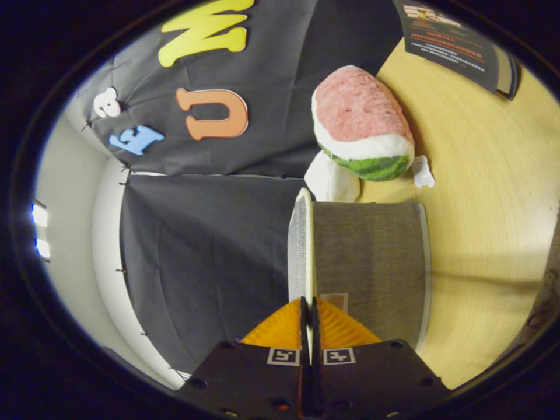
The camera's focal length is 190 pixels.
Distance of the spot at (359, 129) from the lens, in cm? Approx. 20.5 cm.
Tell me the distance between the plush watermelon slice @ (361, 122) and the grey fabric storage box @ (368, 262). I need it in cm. Approx. 19.9 cm.
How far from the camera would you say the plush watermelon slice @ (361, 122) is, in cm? Approx. 20.2 cm.
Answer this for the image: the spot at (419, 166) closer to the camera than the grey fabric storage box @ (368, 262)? No.
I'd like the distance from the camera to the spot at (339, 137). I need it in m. Approx. 0.239 m.
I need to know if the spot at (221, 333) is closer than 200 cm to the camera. Yes.
